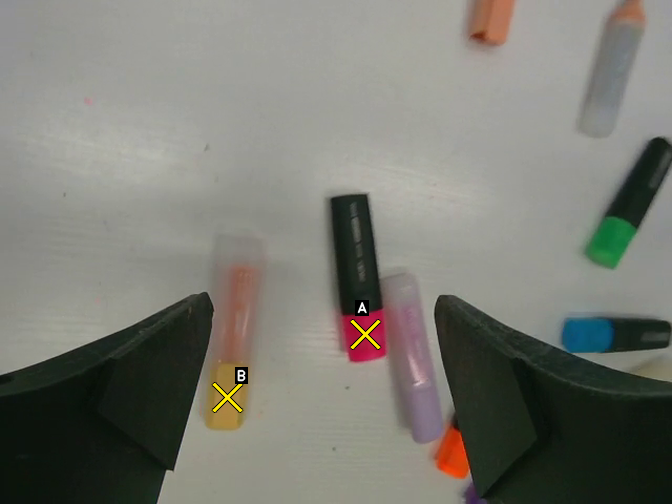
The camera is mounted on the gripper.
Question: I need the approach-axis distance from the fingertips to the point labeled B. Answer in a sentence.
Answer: To be level with the point labeled B, the gripper must still advance 0.7 cm.

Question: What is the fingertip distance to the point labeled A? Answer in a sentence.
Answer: Right now, the point labeled A is 11.5 cm from the gripper tips.

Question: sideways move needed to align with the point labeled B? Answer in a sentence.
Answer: The lateral shift required before the jaws line up with the point labeled B is 6.0 cm to the left.

